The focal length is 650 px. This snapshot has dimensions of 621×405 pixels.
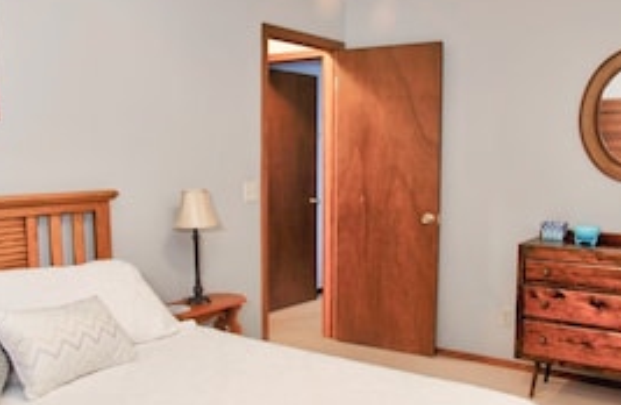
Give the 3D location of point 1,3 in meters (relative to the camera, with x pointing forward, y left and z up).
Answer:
(2.50, 1.16, 0.74)

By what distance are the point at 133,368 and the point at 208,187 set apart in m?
1.41

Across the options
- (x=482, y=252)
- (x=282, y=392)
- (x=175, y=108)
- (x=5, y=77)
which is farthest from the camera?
(x=482, y=252)

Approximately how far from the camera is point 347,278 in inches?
176

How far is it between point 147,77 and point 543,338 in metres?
2.34

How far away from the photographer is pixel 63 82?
2722 mm

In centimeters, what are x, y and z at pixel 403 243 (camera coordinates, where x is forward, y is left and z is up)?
(423, -61, -27)

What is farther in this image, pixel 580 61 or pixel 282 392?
pixel 580 61

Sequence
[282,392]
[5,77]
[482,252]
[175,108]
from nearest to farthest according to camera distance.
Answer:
[282,392] → [5,77] → [175,108] → [482,252]

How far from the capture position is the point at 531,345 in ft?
11.0

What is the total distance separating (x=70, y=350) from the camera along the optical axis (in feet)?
6.67

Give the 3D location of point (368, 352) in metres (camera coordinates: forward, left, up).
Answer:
(4.27, -0.39, -0.99)

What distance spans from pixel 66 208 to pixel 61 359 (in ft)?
2.82

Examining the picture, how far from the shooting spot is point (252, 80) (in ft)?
12.0

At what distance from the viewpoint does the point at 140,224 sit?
3.07 m

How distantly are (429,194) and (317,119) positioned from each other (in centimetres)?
196

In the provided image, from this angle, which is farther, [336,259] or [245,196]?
[336,259]

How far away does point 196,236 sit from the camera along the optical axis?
317 cm

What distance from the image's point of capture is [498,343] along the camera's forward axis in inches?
158

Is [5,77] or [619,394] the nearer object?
[5,77]

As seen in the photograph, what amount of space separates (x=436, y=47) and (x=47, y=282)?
266 centimetres

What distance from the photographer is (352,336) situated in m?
4.45

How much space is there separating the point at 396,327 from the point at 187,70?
7.02ft
